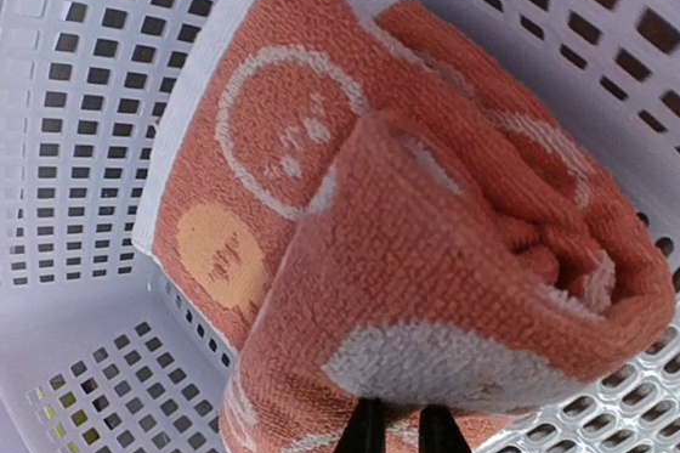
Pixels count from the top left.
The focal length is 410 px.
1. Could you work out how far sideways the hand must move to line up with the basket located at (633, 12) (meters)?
0.031 meters right
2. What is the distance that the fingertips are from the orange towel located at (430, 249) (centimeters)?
around 5.2 centimeters
